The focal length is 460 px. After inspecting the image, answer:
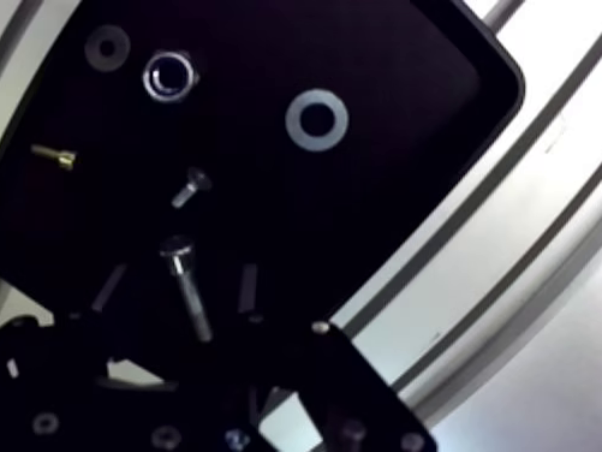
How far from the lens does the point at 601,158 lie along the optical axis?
0.20 meters

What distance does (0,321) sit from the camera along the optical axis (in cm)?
19.4

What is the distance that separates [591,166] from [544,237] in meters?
0.04

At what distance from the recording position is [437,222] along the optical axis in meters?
0.20

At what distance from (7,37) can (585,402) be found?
15.24 inches

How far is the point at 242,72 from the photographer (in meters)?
0.16

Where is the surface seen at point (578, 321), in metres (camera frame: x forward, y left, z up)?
(0.225, -0.160, -0.053)

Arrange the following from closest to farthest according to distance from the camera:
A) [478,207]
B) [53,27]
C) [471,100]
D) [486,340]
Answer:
1. [53,27]
2. [471,100]
3. [478,207]
4. [486,340]

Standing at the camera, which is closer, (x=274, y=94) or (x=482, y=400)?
(x=274, y=94)

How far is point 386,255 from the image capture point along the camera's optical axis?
182 millimetres

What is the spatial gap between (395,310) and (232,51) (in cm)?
14.0

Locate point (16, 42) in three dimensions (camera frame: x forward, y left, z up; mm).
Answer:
(150, 114, 76)

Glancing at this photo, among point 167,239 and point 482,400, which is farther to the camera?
point 482,400

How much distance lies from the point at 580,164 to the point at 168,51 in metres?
0.19

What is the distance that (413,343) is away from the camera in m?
0.23

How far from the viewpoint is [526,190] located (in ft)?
0.66

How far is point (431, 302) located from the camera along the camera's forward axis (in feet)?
0.72

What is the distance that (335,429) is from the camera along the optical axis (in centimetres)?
9.0

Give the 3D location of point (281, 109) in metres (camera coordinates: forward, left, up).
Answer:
(0.169, 0.007, 0.043)

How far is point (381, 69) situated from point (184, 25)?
0.07 m

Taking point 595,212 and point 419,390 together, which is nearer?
point 595,212

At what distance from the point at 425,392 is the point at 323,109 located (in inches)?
6.65

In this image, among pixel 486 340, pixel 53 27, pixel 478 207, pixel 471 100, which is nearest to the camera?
pixel 53 27
